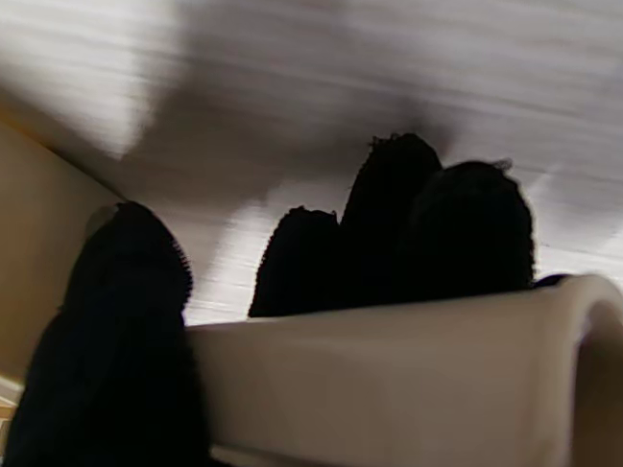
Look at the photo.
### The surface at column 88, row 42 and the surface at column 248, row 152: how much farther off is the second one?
0.021 meters

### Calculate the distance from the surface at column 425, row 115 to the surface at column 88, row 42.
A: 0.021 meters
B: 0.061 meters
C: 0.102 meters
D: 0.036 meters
B

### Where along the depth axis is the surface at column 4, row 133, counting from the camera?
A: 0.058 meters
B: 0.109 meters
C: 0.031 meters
B

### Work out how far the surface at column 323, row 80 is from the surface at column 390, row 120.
0.014 meters

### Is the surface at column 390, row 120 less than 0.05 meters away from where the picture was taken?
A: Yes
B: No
B

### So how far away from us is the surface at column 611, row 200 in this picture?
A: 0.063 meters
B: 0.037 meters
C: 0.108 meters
C

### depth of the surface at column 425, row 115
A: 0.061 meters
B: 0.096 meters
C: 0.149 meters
B

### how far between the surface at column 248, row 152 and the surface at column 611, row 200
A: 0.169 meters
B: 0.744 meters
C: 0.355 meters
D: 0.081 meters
D

